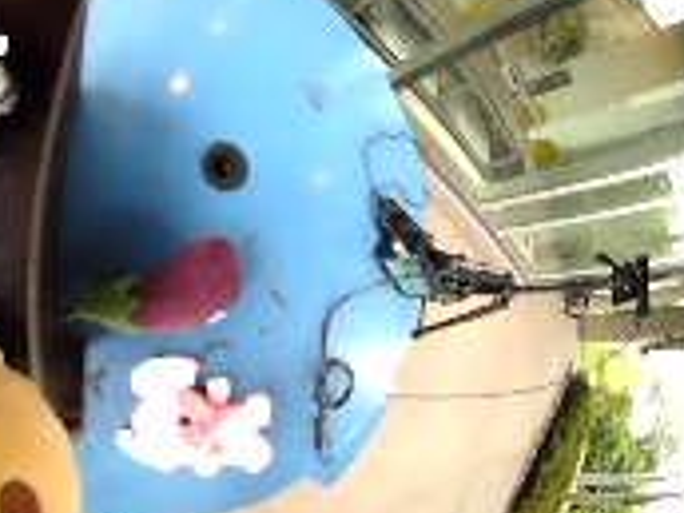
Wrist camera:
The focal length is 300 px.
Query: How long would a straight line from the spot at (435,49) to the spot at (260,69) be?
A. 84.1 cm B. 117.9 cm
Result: B.
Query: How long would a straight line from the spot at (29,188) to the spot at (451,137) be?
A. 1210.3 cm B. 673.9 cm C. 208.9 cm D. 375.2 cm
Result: C.
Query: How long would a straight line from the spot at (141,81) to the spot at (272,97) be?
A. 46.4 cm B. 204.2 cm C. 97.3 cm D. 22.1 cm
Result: D.
